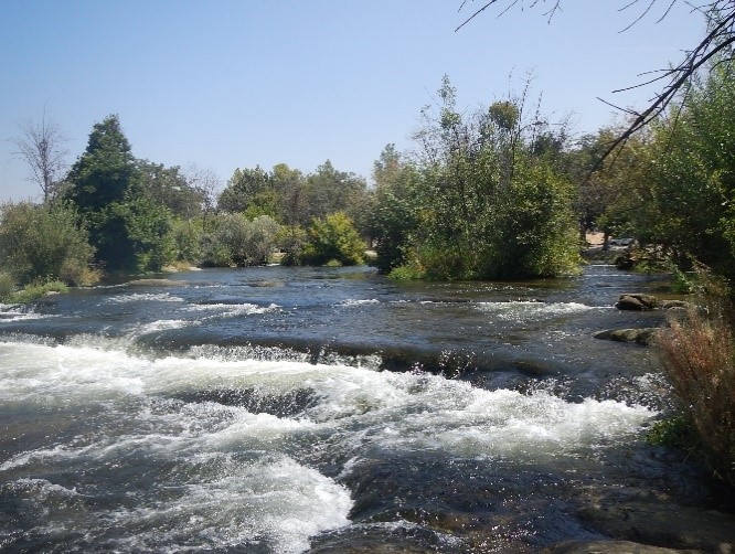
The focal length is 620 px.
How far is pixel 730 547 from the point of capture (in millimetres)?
4441

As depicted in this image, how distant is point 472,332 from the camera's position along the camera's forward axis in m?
12.6

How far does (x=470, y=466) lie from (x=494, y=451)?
1.68 feet

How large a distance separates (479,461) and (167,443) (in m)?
3.91

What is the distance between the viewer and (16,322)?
17766 mm

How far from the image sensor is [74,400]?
1023cm

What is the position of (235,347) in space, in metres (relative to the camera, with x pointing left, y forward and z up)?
(2.63, 12.46, -1.40)

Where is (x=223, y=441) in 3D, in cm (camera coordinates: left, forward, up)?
(181, 783, -207)

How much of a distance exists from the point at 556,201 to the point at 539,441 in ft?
56.3

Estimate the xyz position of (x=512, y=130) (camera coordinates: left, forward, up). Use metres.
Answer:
(-5.79, 24.92, 5.83)

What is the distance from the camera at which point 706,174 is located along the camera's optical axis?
41.4ft

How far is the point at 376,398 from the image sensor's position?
9211mm

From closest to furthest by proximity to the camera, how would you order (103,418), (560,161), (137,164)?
(103,418)
(560,161)
(137,164)

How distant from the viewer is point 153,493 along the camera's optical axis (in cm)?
635

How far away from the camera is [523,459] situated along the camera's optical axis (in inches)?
262

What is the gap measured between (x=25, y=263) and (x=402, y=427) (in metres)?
25.4

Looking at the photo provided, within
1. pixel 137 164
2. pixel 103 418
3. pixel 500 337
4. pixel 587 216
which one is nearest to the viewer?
pixel 103 418

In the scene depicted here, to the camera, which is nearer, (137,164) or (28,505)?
(28,505)

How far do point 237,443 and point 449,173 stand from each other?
2033 centimetres

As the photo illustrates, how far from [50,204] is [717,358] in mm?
36063

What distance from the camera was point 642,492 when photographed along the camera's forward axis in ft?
18.5

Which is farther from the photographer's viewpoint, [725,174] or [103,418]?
[725,174]
